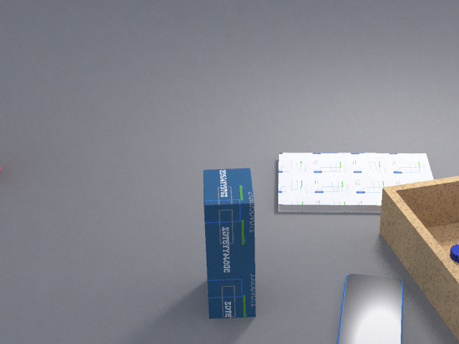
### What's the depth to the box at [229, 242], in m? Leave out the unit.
1.05

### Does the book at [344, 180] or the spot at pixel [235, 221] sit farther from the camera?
book at [344, 180]

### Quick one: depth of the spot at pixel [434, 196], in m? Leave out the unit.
1.25

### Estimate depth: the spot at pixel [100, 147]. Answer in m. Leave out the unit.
1.53

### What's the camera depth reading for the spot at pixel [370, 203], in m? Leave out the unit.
1.32

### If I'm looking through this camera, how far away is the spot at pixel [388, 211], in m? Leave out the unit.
1.23

